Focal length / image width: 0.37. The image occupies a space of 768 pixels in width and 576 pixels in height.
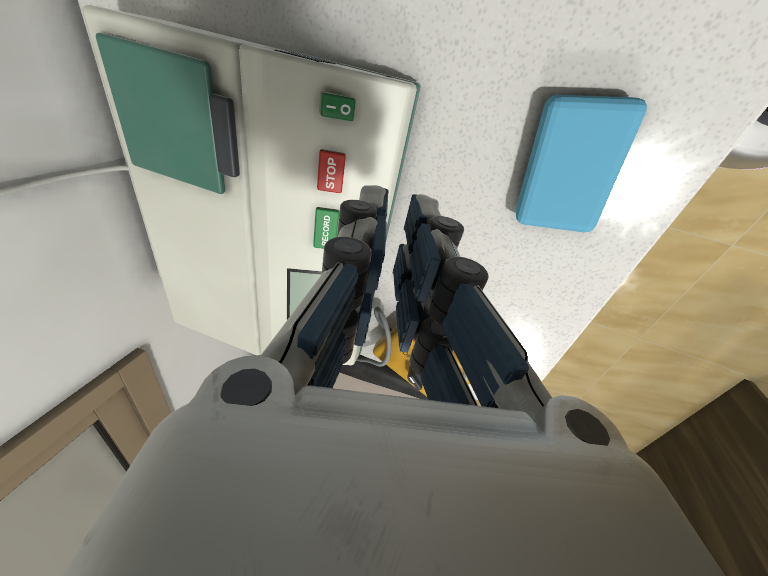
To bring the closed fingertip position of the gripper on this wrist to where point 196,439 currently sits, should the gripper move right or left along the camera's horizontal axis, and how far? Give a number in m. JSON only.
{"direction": "left", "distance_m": 0.029}

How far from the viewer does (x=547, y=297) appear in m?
0.33

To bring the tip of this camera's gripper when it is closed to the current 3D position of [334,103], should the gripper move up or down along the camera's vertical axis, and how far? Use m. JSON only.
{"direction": "up", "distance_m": 0.120}

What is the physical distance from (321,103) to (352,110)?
0.02 metres

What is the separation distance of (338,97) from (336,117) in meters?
0.01

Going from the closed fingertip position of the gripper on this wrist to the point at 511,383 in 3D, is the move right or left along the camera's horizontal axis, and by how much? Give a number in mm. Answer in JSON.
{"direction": "right", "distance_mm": 26}

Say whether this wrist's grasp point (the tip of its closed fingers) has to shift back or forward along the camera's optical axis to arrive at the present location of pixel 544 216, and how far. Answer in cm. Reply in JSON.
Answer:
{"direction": "forward", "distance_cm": 11.5}

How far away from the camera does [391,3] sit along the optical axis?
0.794 ft

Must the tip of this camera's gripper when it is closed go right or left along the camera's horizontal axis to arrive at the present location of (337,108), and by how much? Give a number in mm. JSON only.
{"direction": "left", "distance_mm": 39}

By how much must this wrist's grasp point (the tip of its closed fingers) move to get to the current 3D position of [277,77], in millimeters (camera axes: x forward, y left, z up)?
(73, 81, 135)

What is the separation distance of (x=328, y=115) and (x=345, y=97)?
18mm

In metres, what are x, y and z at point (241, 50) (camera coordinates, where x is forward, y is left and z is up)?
(0.214, 0.100, 0.167)

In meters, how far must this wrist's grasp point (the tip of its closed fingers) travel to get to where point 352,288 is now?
0.07

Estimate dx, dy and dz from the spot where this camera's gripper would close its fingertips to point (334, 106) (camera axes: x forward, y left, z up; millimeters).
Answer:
(81, 41, 119)

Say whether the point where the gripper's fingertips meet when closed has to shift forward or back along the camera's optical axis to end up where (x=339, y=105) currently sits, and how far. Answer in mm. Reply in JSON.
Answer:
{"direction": "forward", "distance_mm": 82}

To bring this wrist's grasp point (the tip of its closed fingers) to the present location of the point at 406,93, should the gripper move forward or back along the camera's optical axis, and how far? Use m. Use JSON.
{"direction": "forward", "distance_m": 0.088}

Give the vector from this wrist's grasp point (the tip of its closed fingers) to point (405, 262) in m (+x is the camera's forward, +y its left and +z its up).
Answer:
(0.003, -0.007, -0.005)

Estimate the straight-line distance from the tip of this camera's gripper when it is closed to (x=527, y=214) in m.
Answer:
0.18

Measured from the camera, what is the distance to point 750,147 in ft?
1.94

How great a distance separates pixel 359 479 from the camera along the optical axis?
0.04 meters
